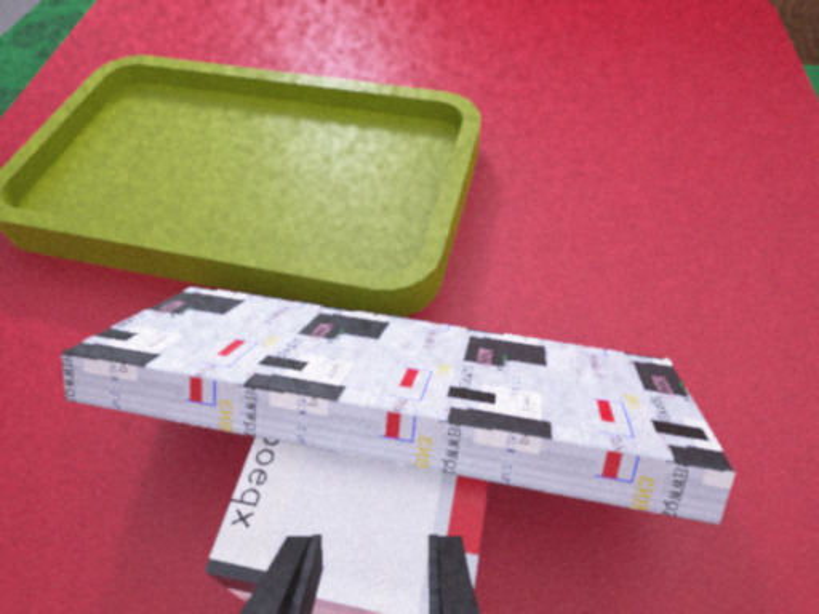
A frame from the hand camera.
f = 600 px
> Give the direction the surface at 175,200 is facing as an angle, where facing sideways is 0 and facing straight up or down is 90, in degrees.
About 90°
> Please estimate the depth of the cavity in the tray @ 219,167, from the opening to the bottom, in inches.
About 0.4 inches
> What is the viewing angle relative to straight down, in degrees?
About 36°
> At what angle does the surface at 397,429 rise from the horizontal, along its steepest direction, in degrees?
About 54°
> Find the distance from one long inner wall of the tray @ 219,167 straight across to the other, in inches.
About 4.3 inches
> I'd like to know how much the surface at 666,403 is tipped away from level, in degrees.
About 36°
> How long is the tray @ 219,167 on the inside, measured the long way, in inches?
About 7.4 inches
